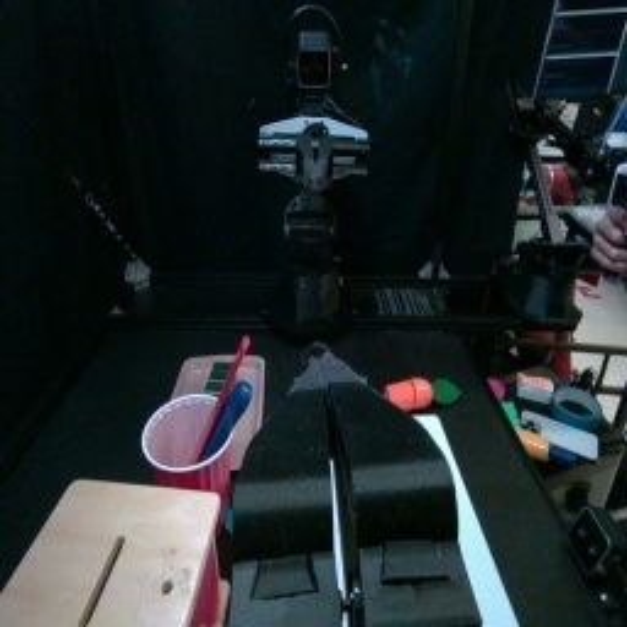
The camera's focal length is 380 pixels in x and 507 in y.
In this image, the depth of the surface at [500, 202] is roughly ninety centimetres.
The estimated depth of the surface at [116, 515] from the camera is thirty centimetres.
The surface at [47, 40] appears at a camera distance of sixty-three centimetres.
